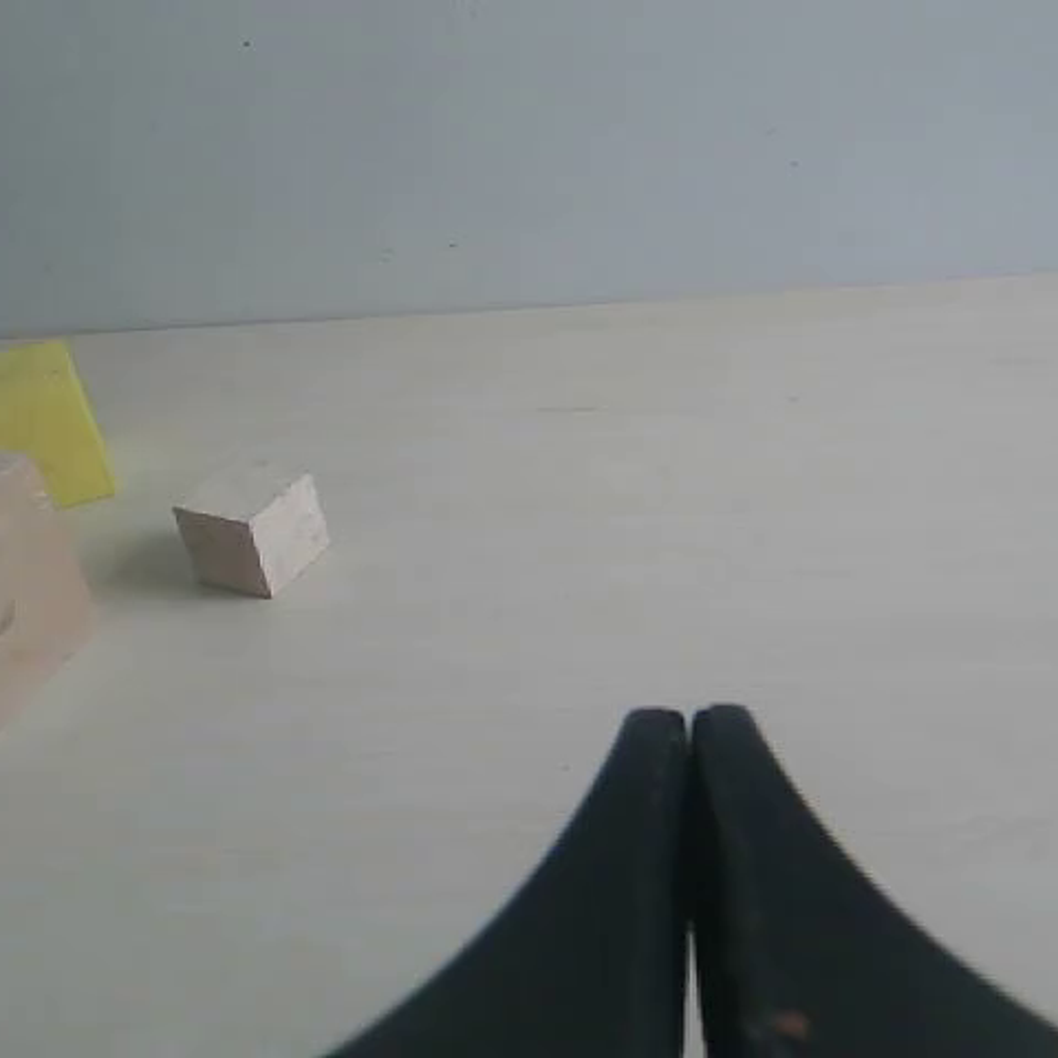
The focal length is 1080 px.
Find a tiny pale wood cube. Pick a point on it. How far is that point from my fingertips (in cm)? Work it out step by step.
Where the fingertips would meet: at (689, 791), depth ≈ 12.0 cm
Tiny pale wood cube: at (250, 523), depth ≈ 42.4 cm
Ahead = object depth − fingertip depth = 42.4 − 12.0 = 30.4 cm
Right of the fingertips ≈ -16.7 cm
Down from the fingertips ≈ -1.9 cm
Total distance = √(ahead² + right² + down²) = √(30.4² + (-16.7)² + (-1.9)²) = 34.7 cm
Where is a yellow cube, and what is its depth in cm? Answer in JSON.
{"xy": [29, 397], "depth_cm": 48.7}
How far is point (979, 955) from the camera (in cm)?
29.9
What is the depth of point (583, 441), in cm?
54.1
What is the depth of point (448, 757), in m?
0.367
